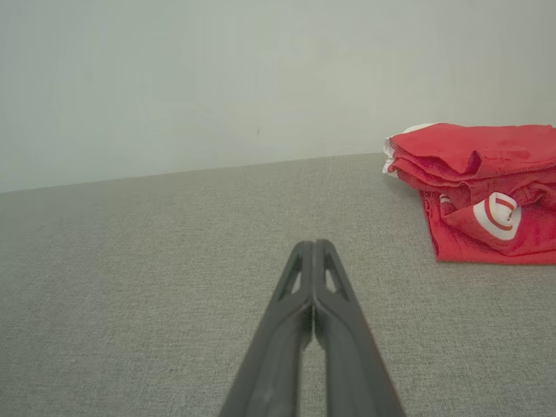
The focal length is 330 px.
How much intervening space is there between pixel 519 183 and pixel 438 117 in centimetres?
39.7

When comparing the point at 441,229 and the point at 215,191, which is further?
the point at 215,191

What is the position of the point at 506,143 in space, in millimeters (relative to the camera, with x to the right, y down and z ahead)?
(187, -55, 250)

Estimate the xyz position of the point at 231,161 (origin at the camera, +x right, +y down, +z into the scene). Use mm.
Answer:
(-87, -91, 673)

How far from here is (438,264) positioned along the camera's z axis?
24.2 centimetres

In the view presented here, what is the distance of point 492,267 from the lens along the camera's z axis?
0.230 meters

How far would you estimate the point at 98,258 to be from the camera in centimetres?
33.0

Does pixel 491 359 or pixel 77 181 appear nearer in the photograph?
pixel 491 359

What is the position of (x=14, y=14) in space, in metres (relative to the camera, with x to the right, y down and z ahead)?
(-0.423, -0.312, 0.604)

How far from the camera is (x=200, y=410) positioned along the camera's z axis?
189 millimetres

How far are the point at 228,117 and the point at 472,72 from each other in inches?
16.93

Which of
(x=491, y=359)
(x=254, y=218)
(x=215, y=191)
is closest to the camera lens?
(x=491, y=359)

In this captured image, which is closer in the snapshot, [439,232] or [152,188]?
[439,232]

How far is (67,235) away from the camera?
0.380 m

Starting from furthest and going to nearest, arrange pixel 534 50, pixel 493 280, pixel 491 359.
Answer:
1. pixel 534 50
2. pixel 493 280
3. pixel 491 359

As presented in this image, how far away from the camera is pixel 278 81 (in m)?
0.591

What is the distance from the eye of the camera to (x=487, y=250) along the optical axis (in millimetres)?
235

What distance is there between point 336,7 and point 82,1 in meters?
0.397

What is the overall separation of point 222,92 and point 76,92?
262 millimetres

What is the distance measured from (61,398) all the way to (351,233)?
24.0cm

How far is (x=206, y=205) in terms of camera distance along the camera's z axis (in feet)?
1.267

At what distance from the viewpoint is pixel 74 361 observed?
235 mm

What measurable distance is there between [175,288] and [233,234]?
0.075 metres
